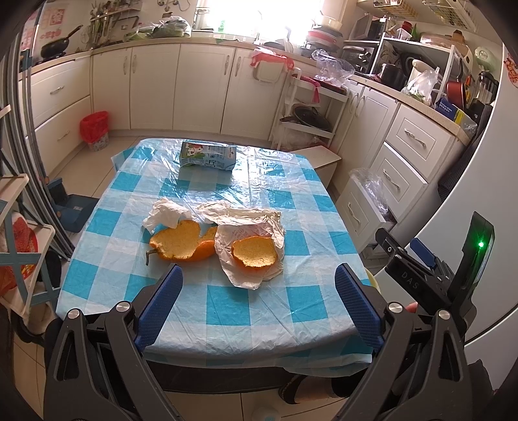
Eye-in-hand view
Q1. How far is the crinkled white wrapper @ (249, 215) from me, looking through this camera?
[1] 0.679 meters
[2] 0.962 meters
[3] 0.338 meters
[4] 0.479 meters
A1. 3

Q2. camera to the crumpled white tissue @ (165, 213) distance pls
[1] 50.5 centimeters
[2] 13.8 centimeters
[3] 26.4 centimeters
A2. 3

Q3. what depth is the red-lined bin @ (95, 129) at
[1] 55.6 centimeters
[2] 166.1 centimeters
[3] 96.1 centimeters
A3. 3

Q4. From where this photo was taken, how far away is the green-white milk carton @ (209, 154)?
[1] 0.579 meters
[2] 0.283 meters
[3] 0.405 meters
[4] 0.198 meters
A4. 3

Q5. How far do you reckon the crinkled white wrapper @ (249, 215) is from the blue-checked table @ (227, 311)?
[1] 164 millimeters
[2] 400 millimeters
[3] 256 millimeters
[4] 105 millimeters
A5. 1

